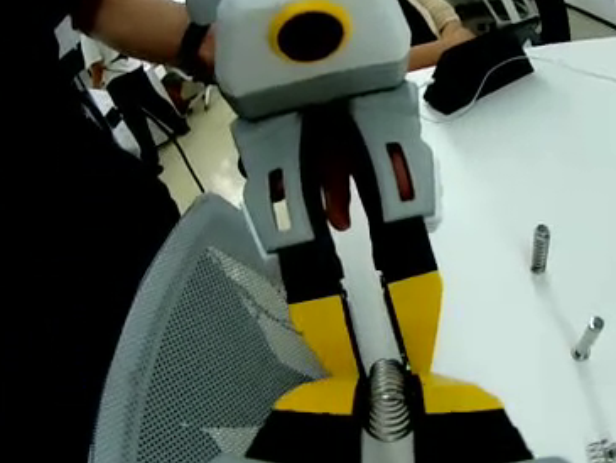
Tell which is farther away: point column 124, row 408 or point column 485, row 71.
point column 485, row 71

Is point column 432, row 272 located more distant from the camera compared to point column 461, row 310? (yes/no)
no

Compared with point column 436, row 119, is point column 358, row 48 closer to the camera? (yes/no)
yes

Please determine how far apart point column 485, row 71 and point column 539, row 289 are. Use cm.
41.1 cm

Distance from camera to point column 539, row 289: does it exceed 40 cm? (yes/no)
no

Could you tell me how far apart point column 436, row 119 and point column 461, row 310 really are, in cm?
34.4 cm

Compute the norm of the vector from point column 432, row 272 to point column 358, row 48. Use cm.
8.6 cm

